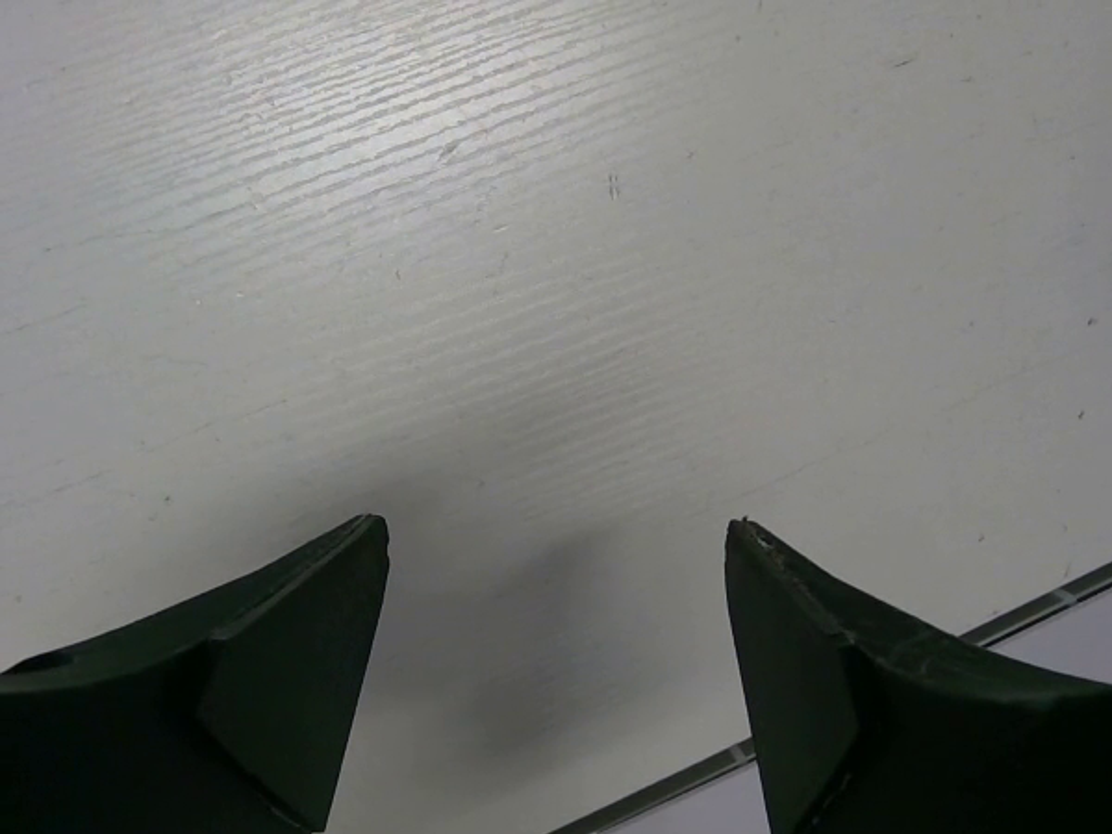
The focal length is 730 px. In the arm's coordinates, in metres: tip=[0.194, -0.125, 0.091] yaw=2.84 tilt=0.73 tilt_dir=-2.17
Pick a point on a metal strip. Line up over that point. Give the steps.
Metal strip: pixel (1038, 601)
Spot straight below the gripper: (498, 456)
Offset right in the image ≈ 0.217 m
Offset up in the image ≈ -0.070 m
Image right, in the arm's axes = (cos(yaw), sin(yaw)) = (cos(2.84), sin(2.84)) = (-0.955, 0.297)
Image up, in the arm's axes = (-sin(yaw), cos(yaw)) = (-0.297, -0.955)
Move = offset right × image right + offset up × image up = 0.217 × (-0.955, 0.297) + (-0.070) × (-0.297, -0.955) = (-0.186, 0.131) m
Goal = tip + move = (0.194, -0.125) + (-0.186, 0.131) = (0.008, 0.006) m
Distance to move = √((-0.186)² + 0.131²) = 0.228 m
Lined up before moving (within 0.02 m)? 0.228 ≥ 0.02, so no
